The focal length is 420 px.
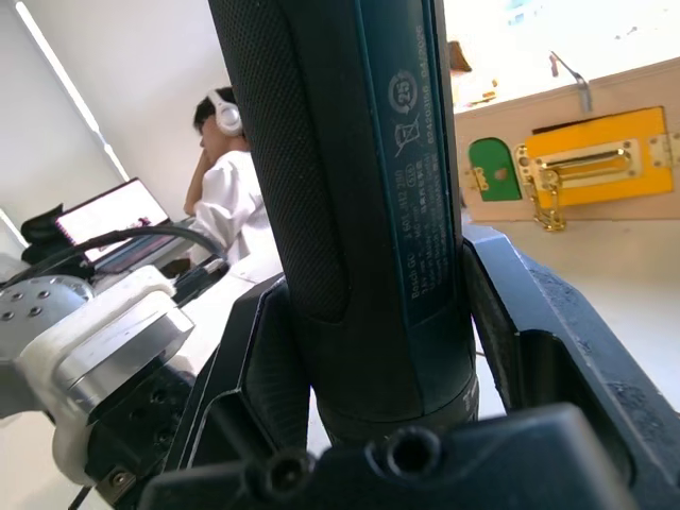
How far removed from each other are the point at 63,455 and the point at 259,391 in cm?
13.9

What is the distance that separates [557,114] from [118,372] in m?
0.39

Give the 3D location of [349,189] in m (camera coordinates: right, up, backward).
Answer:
(0.001, 0.009, -0.061)

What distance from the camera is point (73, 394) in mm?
132

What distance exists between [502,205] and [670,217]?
0.497 ft

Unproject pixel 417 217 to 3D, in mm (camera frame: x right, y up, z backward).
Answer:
(12, 5, -65)

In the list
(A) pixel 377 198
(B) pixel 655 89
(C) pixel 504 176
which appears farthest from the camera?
(C) pixel 504 176

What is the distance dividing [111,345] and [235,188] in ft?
3.17

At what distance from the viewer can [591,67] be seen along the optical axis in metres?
0.36

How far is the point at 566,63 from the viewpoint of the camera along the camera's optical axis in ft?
1.31

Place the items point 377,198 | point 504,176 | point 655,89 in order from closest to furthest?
1. point 377,198
2. point 655,89
3. point 504,176

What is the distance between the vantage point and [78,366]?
132mm

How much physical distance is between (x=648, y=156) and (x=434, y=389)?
1.208 feet

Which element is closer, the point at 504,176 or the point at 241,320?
the point at 241,320

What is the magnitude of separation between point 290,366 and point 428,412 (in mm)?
28

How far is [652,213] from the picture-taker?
1.171 feet

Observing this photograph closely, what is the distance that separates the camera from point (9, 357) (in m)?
0.16

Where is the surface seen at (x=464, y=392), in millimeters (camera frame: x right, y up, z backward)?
(25, -29, -84)

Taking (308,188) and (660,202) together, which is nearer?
(308,188)

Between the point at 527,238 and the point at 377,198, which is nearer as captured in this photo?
the point at 377,198

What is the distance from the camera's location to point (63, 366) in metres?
0.13

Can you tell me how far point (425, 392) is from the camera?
0.08 meters

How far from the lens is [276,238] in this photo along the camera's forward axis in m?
0.07
